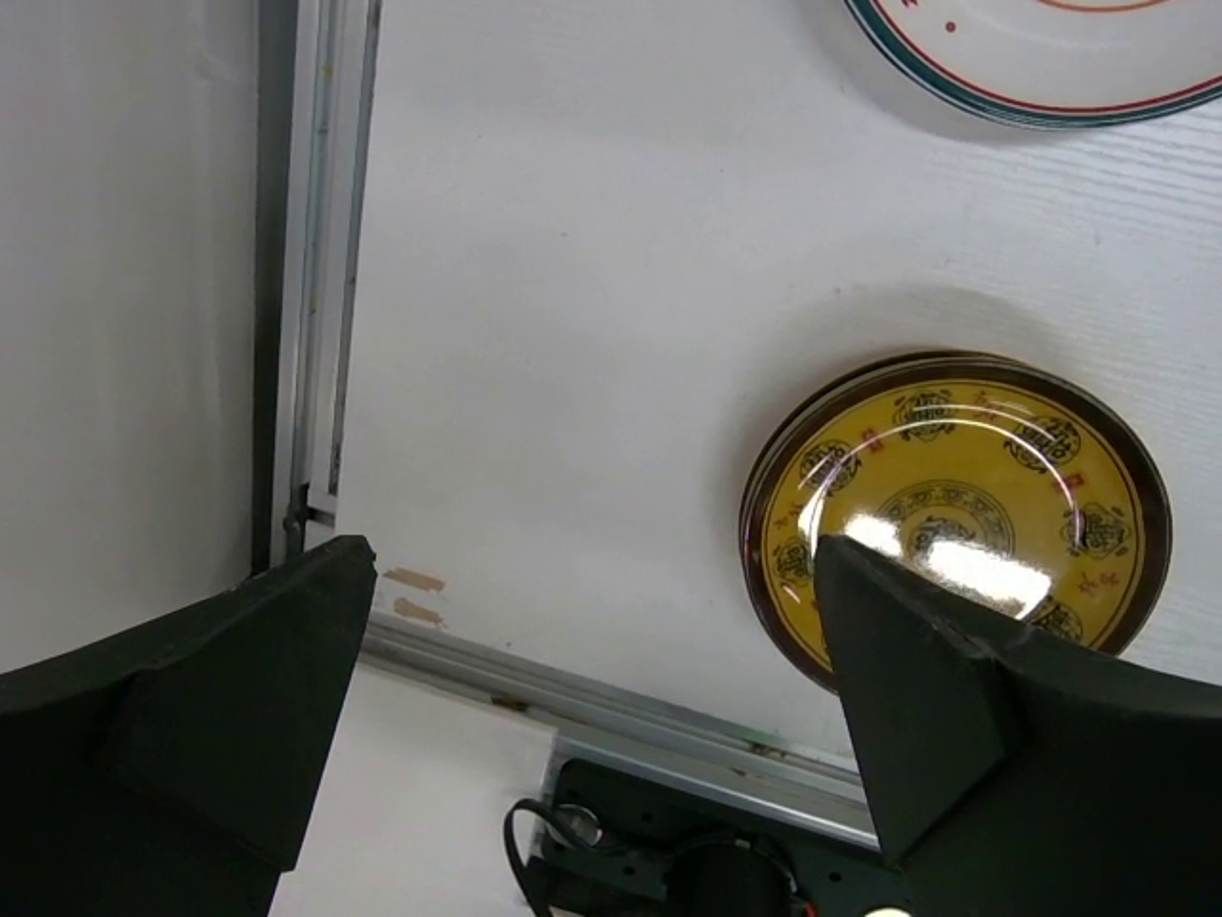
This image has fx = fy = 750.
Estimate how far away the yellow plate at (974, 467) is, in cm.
26.3
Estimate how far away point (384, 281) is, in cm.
32.2
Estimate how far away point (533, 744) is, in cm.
38.4
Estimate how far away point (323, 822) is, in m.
0.434
